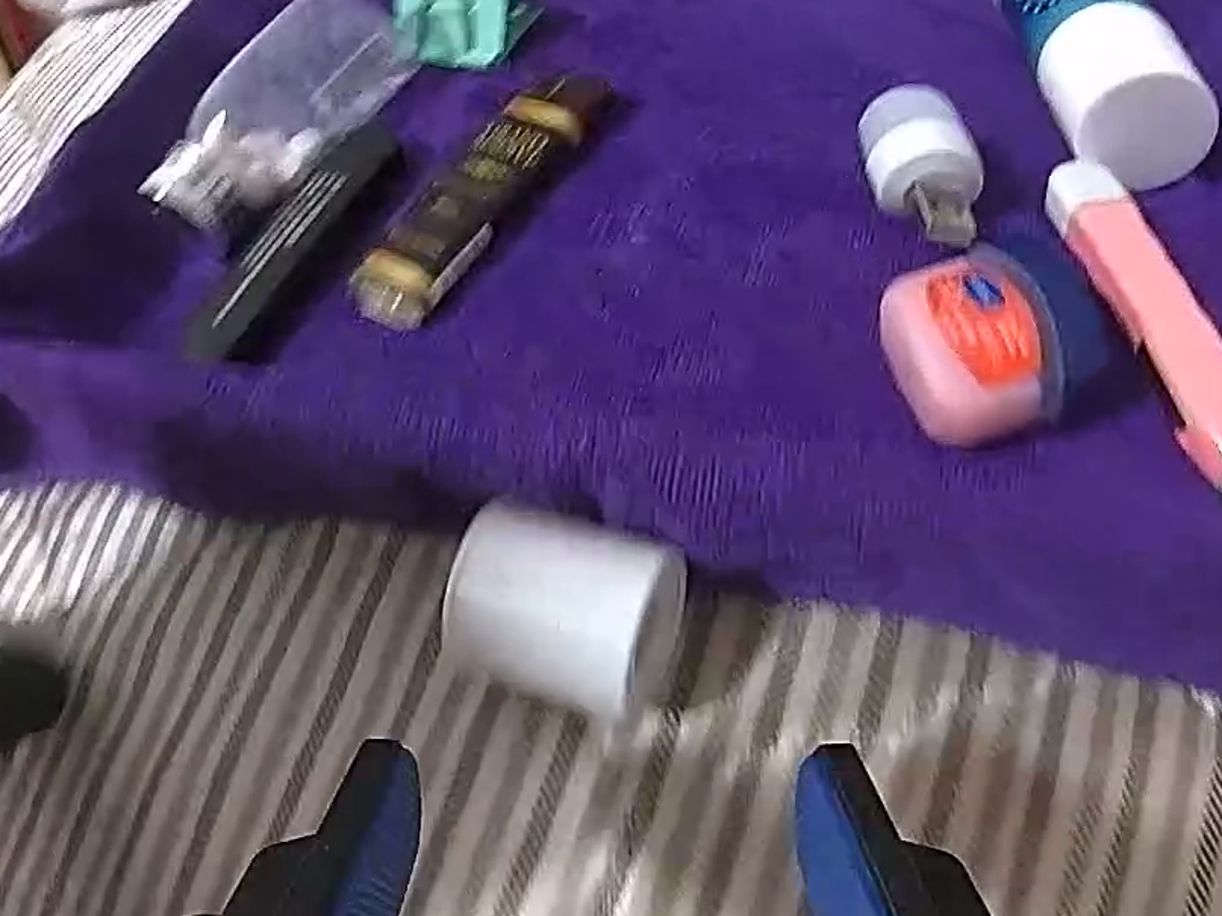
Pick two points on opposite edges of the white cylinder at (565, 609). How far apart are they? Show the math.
True size ≈ 2.7 cm
Edge pixels: (540, 699), (589, 525)
Apparent size = sqrt((589 - 540)^2 + (699 - 525)^2) = 181 px
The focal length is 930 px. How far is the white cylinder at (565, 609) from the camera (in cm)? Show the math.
Depth = focal length * true size / apparent size = 930 * 2.7 / 181 = 13.9 cm
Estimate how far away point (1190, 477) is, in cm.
14.6
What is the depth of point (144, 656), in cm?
18.4
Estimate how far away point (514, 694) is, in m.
0.163
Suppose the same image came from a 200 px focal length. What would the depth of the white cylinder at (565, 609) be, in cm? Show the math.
Depth = focal length * true size / apparent size = 200 * 2.7 / 181 = 3.0 cm
